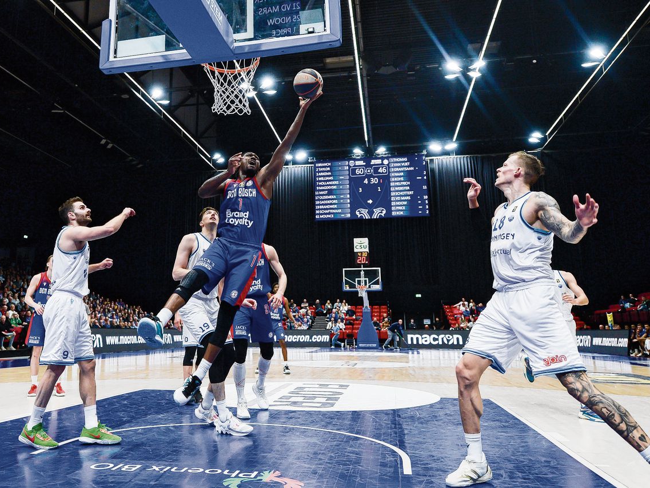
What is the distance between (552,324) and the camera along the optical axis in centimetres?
273

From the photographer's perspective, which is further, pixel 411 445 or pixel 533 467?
pixel 411 445

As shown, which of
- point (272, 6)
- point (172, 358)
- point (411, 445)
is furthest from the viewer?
point (172, 358)

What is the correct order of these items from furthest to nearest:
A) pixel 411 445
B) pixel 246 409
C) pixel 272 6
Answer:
pixel 272 6
pixel 246 409
pixel 411 445

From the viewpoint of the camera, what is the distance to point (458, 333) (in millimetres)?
18092

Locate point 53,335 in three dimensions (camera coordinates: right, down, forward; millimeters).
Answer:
(-2036, 686, 3460)

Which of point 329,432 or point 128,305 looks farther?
point 128,305

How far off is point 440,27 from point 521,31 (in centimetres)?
268

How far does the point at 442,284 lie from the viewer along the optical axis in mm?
22767

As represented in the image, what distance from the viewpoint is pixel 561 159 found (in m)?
22.7

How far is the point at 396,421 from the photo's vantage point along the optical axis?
4192 mm

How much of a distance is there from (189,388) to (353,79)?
1568 centimetres

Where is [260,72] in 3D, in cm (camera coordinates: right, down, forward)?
(-222, -586, 1602)

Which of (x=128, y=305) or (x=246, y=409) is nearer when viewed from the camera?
(x=246, y=409)

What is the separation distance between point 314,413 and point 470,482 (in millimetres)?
2179

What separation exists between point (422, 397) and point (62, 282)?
4084mm

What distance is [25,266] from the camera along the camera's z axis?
2202 cm

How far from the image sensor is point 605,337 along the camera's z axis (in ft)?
48.0

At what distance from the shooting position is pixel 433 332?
18.6 meters

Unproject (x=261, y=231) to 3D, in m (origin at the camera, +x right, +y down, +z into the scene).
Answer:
(-0.53, -0.10, 3.87)

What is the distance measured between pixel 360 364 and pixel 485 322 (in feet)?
26.2

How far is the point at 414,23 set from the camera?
14.6 metres

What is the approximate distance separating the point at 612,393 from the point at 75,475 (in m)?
6.12
